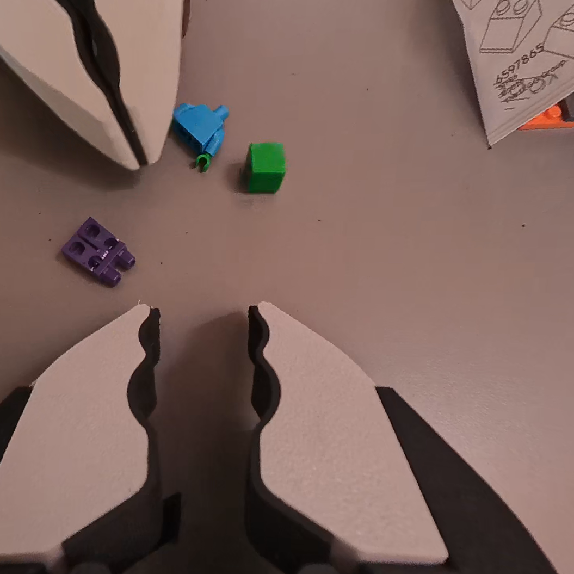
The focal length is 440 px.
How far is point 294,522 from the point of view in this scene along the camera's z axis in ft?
0.213

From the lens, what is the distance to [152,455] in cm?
7.2

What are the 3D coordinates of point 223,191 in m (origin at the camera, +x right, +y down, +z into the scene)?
(-0.026, -0.035, 0.167)

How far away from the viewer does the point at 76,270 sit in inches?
5.66

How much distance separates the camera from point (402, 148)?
0.190m

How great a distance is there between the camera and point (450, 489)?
0.247 ft

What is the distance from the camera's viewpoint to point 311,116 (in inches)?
7.33

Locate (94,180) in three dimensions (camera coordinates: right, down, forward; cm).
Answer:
(-7.2, -3.9, 15.7)

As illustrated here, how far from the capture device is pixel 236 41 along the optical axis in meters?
0.191

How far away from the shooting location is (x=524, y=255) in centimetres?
18.5

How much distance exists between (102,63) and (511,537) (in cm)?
15.4

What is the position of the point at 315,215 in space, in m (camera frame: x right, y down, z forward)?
(0.008, -0.025, 0.172)

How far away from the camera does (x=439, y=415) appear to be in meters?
0.156
